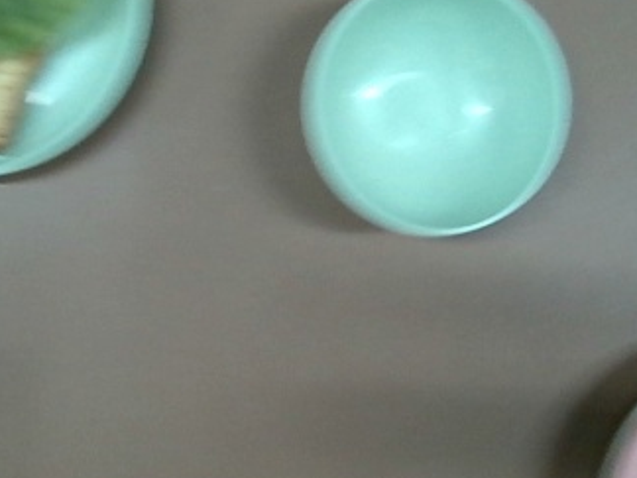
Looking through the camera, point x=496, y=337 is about 18.0 inches away.
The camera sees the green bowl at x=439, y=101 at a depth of 17.2 inches.
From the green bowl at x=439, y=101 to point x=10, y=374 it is 11.4 inches.
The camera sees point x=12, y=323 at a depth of 16.7 inches.
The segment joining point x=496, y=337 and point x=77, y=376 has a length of 9.7 inches.
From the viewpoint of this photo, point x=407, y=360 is 17.8 inches away.
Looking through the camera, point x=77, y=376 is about 16.9 inches away.
